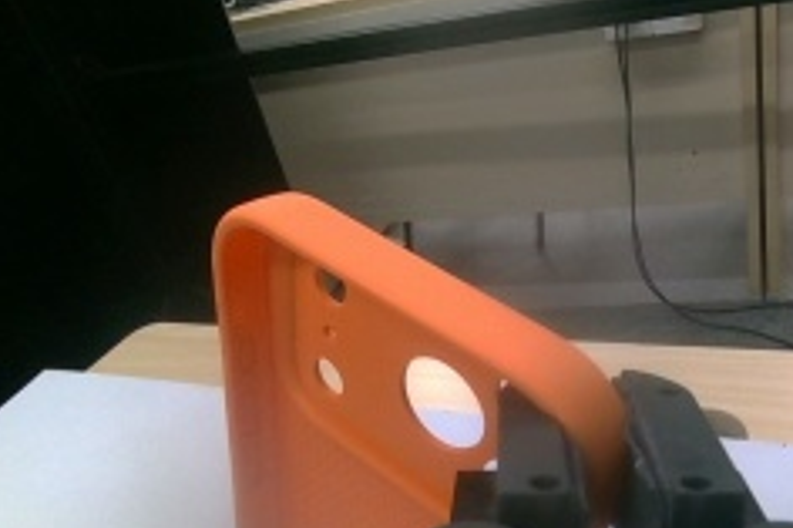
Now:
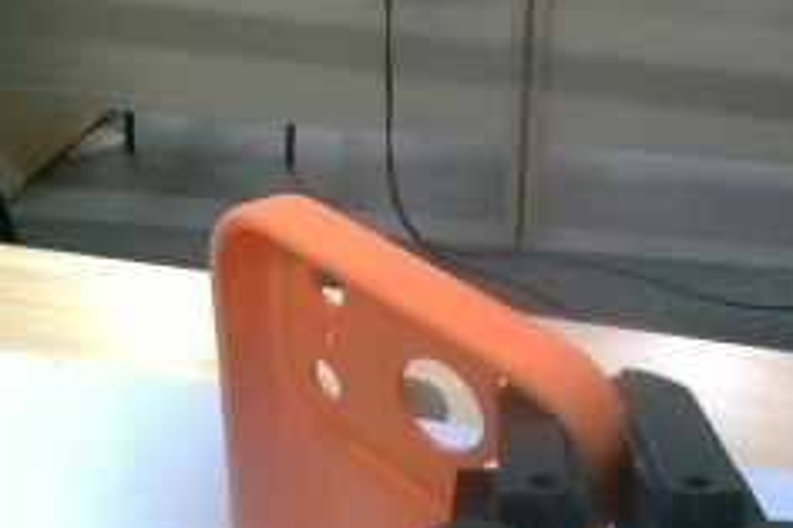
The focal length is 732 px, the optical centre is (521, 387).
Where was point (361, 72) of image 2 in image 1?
[605, 157]
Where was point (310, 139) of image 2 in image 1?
[557, 223]
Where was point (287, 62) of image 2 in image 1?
[540, 160]
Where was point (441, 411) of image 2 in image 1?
[739, 434]
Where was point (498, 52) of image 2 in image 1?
[732, 118]
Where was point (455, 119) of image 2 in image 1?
[694, 186]
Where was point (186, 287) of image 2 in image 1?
hidden
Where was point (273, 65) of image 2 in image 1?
[529, 164]
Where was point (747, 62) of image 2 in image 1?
out of view
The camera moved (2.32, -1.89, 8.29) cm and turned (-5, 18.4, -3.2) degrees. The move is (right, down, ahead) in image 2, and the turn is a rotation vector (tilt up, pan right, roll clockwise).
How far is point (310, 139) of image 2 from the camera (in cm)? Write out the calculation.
In image 1: (557, 223)
Lens distortion: small
Corrected for the turn = (557, 223) rotated by (5, -18.4, 3.2) degrees = (327, 142)
Parallax in x = 327 - 310 = 17 px
Pixels from centre = 327 - 521 = -194 px
Depth = (focal length * move right - pixels from centre * move ahead) / parallax = (732 * 2.32 - (-194) * 8.29) / 17 = (1698.24 - (-1608.26)) / 17 = 3306.5 / 17 = 194.5 cm
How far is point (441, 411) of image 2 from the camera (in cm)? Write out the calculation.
In image 1: (739, 434)
Lens distortion: small
Corrected for the turn = (739, 434) rotated by (5, -18.4, 3.2) degrees = (497, 374)
Parallax in x = 497 - 441 = 56 px
Pixels from centre = 497 - 521 = -24 px
Depth = (focal length * move right - pixels from centre * move ahead) / parallax = (732 * 2.32 - (-24) * 8.29) / 56 = (1698.24 - (-198.96)) / 56 = 1897.2 / 56 = 33.9 cm
